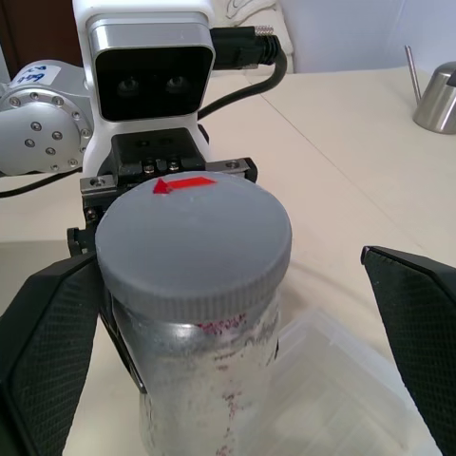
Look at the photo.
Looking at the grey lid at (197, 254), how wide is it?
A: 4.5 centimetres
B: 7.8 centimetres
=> A
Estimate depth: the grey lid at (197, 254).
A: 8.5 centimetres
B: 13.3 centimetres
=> A
